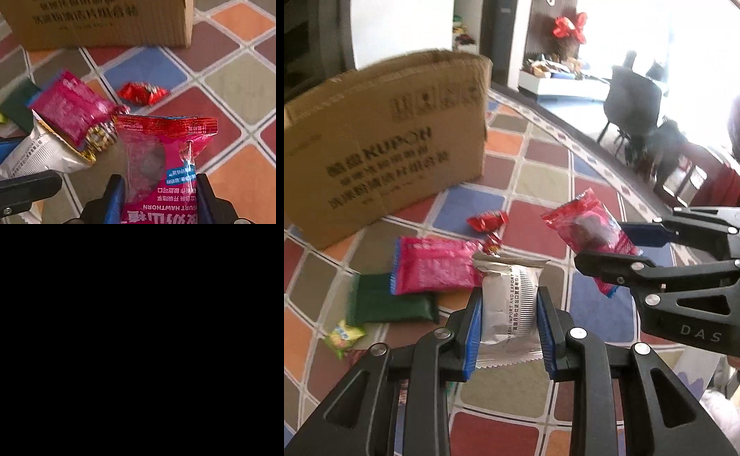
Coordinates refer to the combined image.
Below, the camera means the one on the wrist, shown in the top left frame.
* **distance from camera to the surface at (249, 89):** 20.1 centimeters
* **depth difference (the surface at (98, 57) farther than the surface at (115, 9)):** 4.9 centimeters
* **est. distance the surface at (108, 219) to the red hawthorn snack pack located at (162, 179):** 3.3 centimeters
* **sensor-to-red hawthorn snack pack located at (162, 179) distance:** 10.3 centimeters
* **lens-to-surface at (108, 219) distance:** 8.0 centimeters
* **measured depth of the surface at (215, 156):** 17.4 centimeters
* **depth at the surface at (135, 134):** 12.0 centimeters
